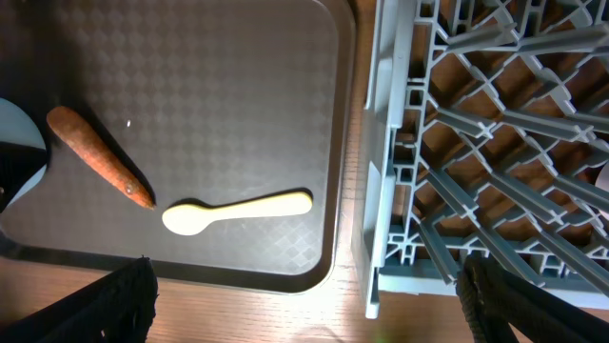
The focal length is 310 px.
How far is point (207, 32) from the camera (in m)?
0.269
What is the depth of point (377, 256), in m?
0.206
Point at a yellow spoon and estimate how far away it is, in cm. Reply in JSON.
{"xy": [186, 218], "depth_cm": 32.0}
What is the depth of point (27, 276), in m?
0.379
